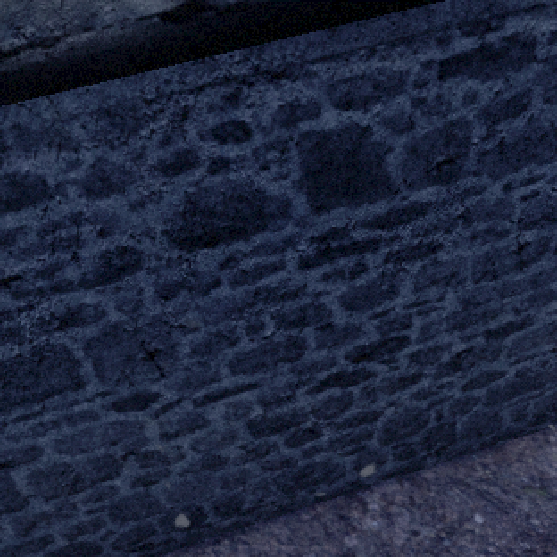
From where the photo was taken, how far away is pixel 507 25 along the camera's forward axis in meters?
2.35

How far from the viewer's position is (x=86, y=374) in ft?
8.58

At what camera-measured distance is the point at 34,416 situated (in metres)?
2.65

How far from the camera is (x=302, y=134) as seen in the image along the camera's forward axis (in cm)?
233

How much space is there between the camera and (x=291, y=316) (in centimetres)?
277

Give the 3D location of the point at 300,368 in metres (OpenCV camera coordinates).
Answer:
(0.11, 0.48, 2.95)

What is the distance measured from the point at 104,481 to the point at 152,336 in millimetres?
961

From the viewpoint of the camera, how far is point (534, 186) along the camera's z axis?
2777mm

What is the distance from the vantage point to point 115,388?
8.85ft

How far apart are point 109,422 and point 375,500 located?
175cm

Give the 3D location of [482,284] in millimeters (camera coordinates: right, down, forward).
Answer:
(1053, 42, 3001)

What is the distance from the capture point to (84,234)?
229 centimetres

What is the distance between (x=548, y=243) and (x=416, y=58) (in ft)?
4.18

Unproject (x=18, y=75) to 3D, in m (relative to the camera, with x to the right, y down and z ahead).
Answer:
(-0.82, -0.63, 1.80)

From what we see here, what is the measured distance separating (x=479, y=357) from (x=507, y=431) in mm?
755

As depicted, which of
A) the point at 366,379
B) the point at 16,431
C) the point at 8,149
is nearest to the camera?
the point at 8,149

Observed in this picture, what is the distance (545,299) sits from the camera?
10.4 feet

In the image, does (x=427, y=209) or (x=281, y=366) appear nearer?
(x=427, y=209)

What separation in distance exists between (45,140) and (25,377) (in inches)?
43.3

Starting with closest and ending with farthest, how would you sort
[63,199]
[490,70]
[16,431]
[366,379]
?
[63,199], [490,70], [16,431], [366,379]

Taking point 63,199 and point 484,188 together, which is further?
point 484,188

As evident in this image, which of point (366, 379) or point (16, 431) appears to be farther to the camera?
point (366, 379)

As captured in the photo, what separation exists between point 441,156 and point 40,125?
1.65 meters
